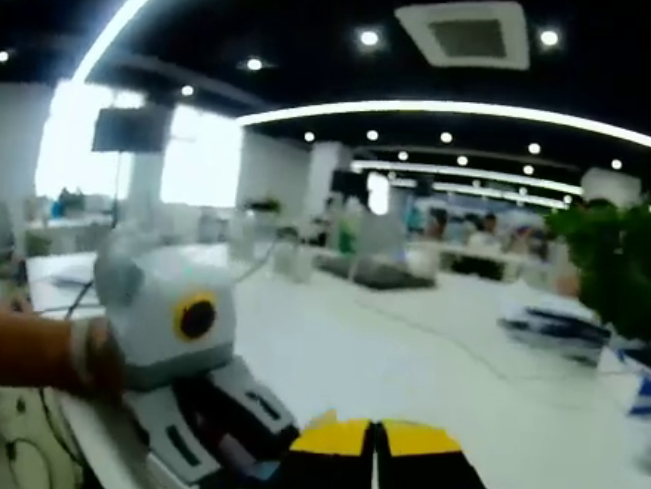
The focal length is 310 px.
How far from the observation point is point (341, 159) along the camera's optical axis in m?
5.99

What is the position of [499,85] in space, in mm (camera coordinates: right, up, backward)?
(1998, 2008, -3038)

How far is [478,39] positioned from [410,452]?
300.3 centimetres

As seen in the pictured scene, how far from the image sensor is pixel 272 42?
10.315 ft

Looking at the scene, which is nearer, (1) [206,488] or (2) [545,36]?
(1) [206,488]

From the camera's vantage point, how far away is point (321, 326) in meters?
0.45

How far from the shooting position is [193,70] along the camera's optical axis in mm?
3681

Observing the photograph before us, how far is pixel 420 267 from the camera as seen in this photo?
33.44 inches

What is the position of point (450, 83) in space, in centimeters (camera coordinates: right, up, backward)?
(149.3, 209.0, -340.1)

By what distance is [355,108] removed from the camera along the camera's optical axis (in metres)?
4.43

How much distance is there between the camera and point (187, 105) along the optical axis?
14.392ft

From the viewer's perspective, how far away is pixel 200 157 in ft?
15.55

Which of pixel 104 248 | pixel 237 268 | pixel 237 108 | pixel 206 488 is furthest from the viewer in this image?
pixel 237 108

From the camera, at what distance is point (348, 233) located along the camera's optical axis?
1227 mm

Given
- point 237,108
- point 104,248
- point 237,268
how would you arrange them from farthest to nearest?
point 237,108 > point 237,268 > point 104,248

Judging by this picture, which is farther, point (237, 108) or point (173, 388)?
point (237, 108)

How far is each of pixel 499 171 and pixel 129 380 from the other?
233.41 inches

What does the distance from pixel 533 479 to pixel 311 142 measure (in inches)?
263.18

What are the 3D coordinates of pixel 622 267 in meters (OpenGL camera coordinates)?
(0.369, -0.017, -0.264)

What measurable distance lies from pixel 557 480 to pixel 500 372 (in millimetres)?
198

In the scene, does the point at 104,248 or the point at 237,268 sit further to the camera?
the point at 237,268

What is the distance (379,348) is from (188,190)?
191.83 inches

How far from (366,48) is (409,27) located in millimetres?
930
